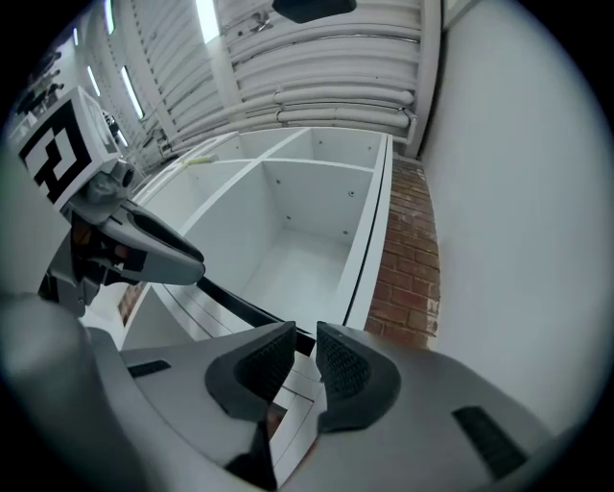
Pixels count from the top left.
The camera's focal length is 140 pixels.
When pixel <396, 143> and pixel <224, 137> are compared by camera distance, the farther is pixel <396, 143>.
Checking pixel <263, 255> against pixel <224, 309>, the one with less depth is pixel <224, 309>.
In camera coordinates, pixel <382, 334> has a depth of 14.1 in.
